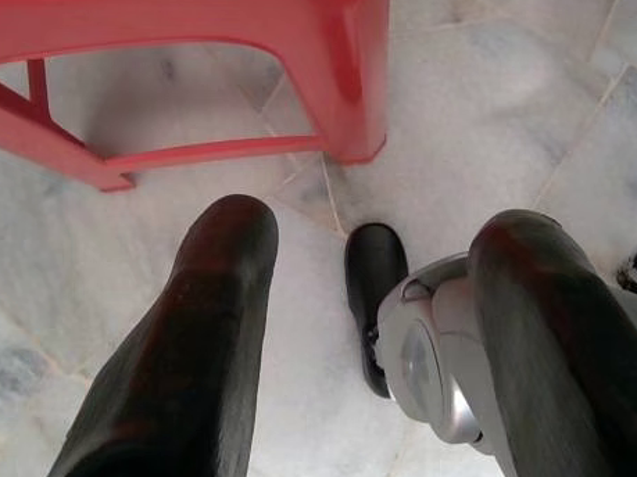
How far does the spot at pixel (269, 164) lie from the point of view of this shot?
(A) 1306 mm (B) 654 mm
B
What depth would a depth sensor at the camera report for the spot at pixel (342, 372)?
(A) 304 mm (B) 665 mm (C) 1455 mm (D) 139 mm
B
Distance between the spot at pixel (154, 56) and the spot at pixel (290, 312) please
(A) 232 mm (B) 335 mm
B
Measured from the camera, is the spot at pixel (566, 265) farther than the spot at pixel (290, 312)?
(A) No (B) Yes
A
